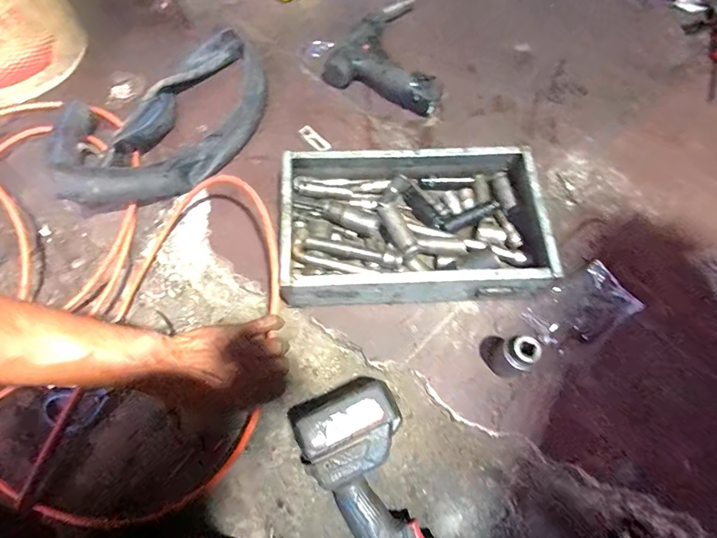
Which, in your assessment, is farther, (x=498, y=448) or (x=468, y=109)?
(x=468, y=109)

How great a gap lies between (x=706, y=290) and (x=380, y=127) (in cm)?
53.8

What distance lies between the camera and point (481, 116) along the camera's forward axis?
664 millimetres

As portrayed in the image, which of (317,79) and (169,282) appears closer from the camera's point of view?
(169,282)

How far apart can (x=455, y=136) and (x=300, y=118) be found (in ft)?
0.853

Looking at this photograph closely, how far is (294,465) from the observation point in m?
0.476

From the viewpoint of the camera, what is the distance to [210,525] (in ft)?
1.550

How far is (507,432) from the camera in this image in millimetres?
464

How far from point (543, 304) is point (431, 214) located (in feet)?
0.630

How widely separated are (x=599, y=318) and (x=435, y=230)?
0.240m

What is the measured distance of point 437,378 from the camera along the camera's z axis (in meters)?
0.490

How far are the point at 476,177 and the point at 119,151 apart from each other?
20.48 inches

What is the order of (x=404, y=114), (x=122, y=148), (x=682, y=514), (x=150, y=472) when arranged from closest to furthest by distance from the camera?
(x=682, y=514)
(x=150, y=472)
(x=122, y=148)
(x=404, y=114)

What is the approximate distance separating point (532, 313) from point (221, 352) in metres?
0.387

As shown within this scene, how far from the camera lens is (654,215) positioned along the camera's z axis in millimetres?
581

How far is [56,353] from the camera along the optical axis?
0.317m

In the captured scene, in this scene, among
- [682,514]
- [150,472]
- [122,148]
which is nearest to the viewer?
[682,514]

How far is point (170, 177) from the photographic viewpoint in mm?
566

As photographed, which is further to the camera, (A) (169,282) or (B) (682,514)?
(A) (169,282)

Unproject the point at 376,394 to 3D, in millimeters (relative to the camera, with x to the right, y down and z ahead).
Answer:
(19, 135, 419)

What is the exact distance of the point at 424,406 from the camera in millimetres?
485

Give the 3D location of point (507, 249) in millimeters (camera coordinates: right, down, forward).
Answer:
(204, -27, 529)

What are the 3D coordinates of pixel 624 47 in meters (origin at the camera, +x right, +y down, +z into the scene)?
(0.503, -0.418, 0.733)
